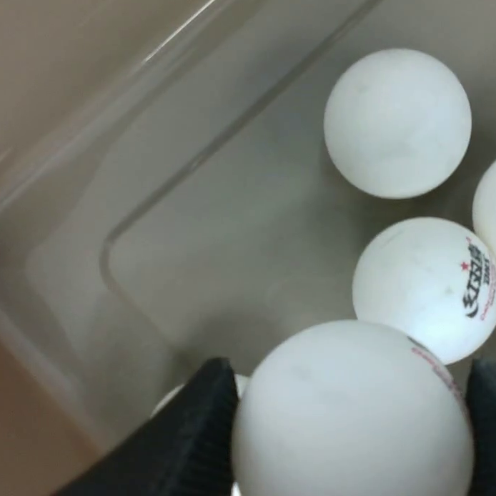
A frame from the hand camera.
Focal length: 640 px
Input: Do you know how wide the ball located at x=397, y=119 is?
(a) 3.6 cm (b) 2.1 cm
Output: (a)
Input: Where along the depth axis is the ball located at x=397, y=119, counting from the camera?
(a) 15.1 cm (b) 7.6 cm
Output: (a)
